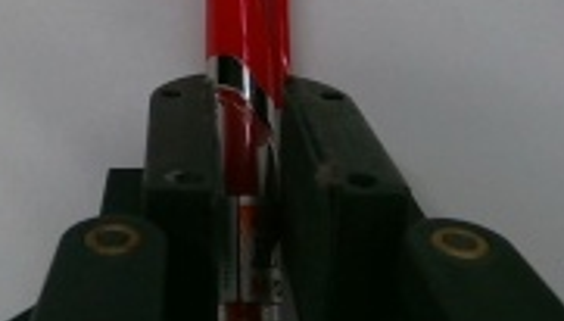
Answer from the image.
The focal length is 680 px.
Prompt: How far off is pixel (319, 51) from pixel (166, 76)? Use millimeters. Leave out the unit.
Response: 28

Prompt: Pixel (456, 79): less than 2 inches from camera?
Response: no

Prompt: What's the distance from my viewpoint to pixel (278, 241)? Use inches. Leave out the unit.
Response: 3.5

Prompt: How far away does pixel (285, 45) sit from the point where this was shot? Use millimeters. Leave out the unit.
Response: 100

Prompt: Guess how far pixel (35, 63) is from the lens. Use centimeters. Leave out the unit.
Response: 11.4

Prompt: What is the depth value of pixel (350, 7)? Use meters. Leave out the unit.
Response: 0.126

